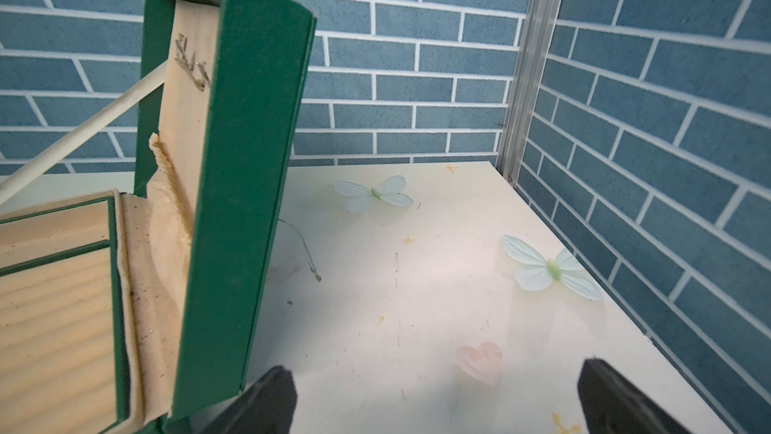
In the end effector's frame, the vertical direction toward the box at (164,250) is down.
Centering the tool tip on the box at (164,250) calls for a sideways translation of 176mm left.
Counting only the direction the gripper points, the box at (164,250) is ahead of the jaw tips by 99mm.
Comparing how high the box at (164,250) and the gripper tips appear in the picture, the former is higher.
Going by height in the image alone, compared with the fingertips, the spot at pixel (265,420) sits lower.
